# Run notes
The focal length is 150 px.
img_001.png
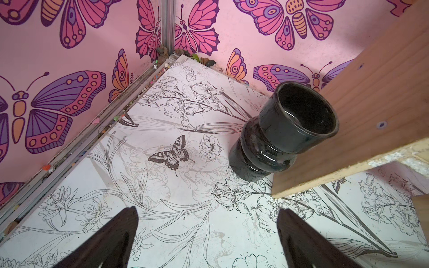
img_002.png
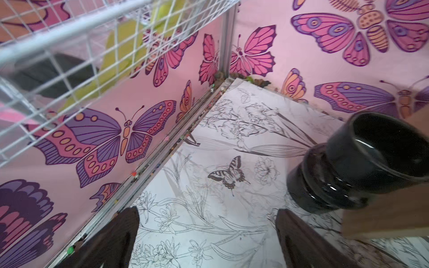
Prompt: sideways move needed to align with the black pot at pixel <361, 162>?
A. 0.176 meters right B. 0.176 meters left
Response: A.

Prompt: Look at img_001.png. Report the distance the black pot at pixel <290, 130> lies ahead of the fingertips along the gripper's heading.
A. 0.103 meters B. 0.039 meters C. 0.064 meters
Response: A.

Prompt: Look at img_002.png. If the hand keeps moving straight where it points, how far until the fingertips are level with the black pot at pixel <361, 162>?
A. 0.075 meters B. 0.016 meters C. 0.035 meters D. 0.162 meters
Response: A.

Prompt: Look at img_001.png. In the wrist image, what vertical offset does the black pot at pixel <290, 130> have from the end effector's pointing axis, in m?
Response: 0.006 meters up

